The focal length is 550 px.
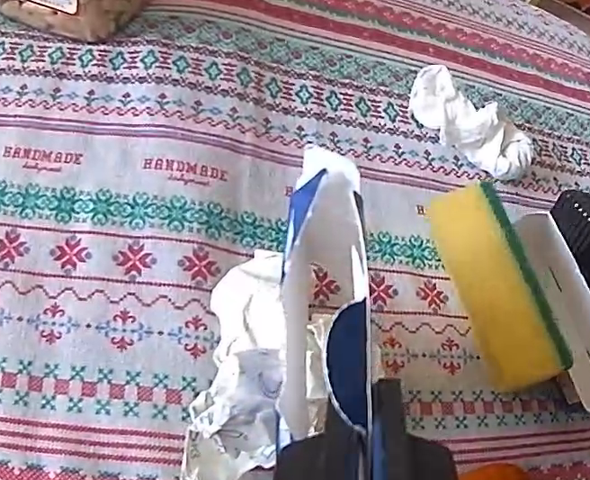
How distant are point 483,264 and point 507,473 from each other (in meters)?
0.09

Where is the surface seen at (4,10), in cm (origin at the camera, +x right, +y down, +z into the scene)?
(-17.1, -13.1, 26.9)

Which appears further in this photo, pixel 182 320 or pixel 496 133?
pixel 496 133

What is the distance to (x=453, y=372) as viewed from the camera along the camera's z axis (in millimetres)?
240

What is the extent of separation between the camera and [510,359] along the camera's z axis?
0.19m

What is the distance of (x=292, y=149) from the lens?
28.1 centimetres

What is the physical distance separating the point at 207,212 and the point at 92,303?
0.213 ft

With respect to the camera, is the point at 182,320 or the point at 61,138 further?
the point at 61,138

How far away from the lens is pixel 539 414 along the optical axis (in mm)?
239

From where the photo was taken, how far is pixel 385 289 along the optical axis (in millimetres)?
254

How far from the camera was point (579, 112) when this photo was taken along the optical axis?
0.37 metres

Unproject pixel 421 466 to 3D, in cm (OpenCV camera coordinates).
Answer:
(2.0, 3.7, 8.4)

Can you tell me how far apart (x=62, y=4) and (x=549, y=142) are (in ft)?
1.02

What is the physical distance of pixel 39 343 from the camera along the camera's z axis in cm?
19.7

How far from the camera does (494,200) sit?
216 millimetres

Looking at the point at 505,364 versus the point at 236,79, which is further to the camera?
the point at 236,79

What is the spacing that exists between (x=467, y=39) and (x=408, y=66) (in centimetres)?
7.1

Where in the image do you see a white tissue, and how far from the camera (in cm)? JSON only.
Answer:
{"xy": [469, 123], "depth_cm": 28.5}
